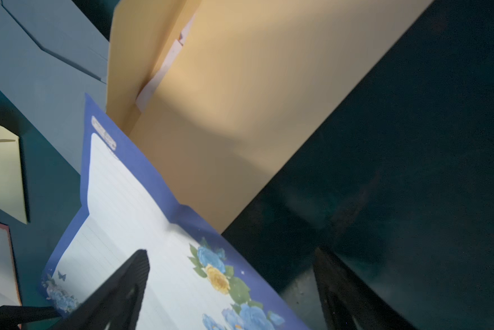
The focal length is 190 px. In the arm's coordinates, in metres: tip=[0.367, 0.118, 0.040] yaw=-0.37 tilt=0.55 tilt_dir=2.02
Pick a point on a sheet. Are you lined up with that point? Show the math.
Sheet: at (94, 244)
Where the gripper would land: (245, 232)
Error right in the image ≈ -0.155 m
Error up in the image ≈ -0.044 m
Image right, in the arm's axes = (cos(yaw), sin(yaw)) = (cos(-0.37), sin(-0.37)) = (0.932, -0.362)
Image up, in the arm's axes = (-sin(yaw), cos(yaw)) = (0.362, 0.932)
Move = error right × image right + error up × image up = -0.155 × (0.932, -0.362) + (-0.044) × (0.362, 0.932) = (-0.160, 0.015) m
New position = tip + move = (0.367, 0.118) + (-0.160, 0.015) = (0.207, 0.133) m
Distance to move = √((-0.160)² + 0.015²) = 0.161 m
Lined up (within 0.02 m)? 0.161 ≥ 0.02, so no
